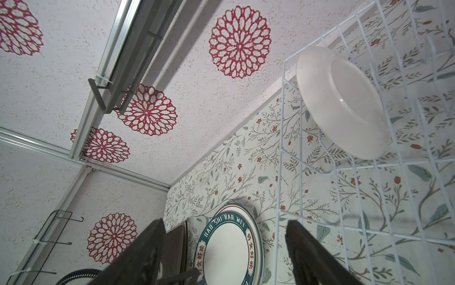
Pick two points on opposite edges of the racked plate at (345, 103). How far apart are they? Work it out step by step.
True span ≈ 16.9 cm
Edges: (309, 47), (377, 157)
Apparent span = √((377 − 309)² + (157 − 47)²) = 129 px
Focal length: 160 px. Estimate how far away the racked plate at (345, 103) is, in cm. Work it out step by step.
Distance from the camera = focal length × true span ÷ apparent span = 160 × 16.9 ÷ 129 = 21.0 cm
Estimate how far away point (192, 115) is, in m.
0.589
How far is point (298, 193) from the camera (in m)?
0.319
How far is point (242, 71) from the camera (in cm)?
49.0
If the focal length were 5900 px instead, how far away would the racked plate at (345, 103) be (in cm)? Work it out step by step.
Distance from the camera = focal length × true span ÷ apparent span = 5900 × 16.9 ÷ 129 = 772.9 cm
